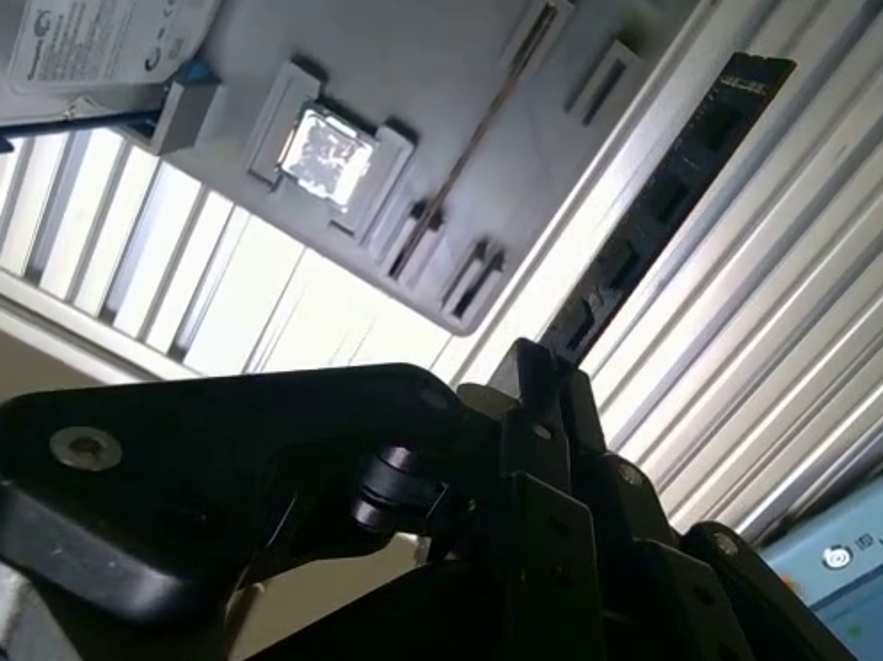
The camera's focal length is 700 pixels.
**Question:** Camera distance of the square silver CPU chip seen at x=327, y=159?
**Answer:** 12.5 in.

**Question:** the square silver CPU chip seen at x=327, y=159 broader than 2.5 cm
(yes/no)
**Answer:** Yes.

